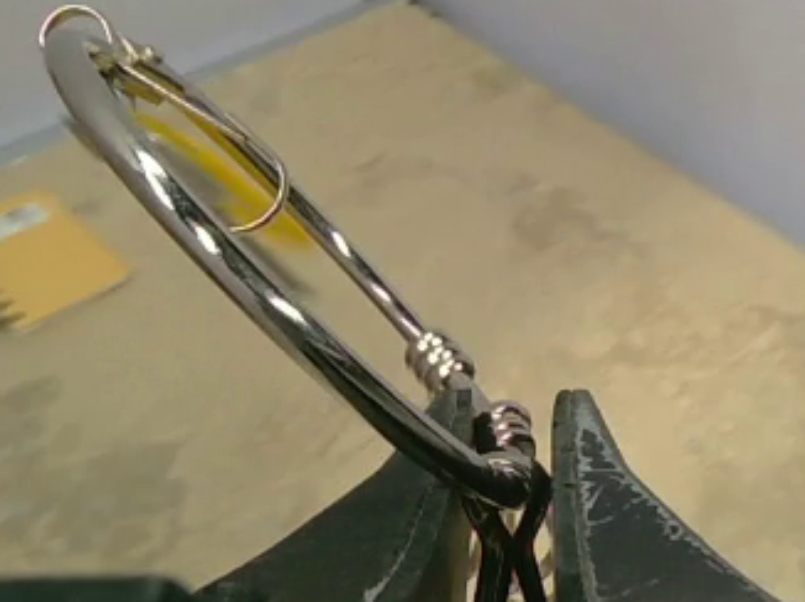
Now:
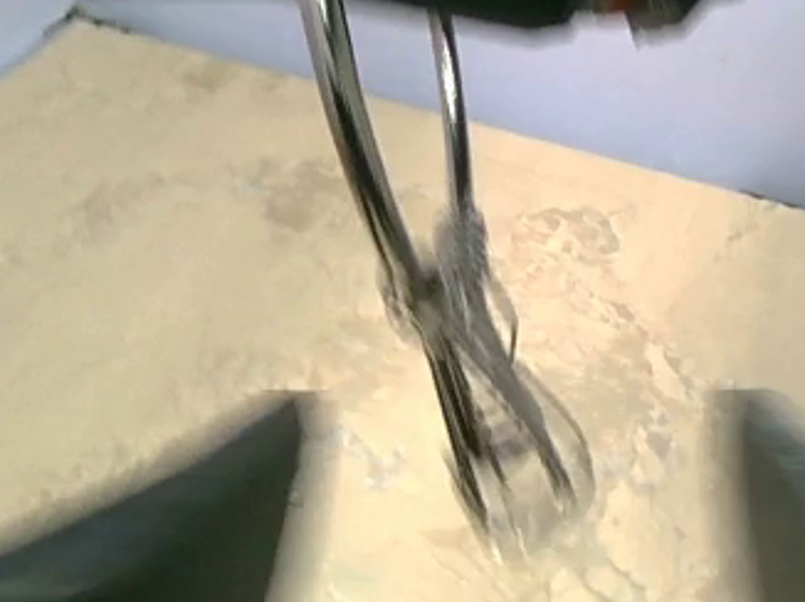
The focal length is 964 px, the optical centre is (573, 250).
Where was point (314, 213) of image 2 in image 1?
[553, 240]
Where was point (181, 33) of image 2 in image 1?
[481, 32]
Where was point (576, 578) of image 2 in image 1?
out of view
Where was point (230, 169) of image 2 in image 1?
[492, 174]
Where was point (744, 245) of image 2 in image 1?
out of view
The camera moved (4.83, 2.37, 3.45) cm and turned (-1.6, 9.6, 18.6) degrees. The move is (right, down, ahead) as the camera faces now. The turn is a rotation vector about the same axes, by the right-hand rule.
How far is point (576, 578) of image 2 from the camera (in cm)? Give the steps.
In image 1: out of view, so can't triangulate
Estimated depth ≈ 52.5 cm
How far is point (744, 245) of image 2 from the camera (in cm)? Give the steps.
In image 1: out of view, so can't triangulate
Estimated depth ≈ 75.4 cm
